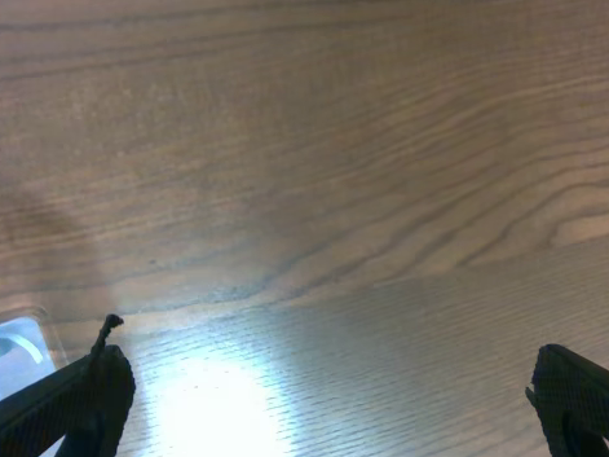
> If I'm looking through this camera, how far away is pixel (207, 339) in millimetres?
about 318 mm
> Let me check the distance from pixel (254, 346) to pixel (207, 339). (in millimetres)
about 35 mm
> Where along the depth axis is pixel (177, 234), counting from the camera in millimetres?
about 309 mm
